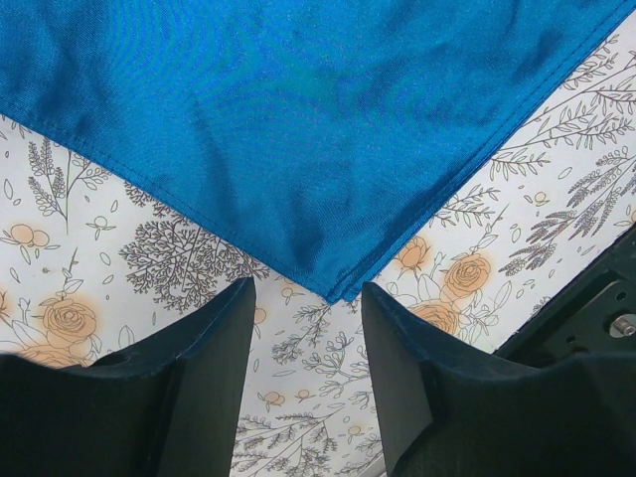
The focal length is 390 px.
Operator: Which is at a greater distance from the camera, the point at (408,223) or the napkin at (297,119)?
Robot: The point at (408,223).
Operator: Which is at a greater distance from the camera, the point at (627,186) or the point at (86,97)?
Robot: The point at (627,186).
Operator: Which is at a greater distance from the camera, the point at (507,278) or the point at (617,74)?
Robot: The point at (507,278).
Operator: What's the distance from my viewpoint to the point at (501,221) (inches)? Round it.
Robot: 8 inches.
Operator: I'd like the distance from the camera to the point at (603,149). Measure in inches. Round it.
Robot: 8 inches.
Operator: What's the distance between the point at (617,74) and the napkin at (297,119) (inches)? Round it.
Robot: 6 inches.
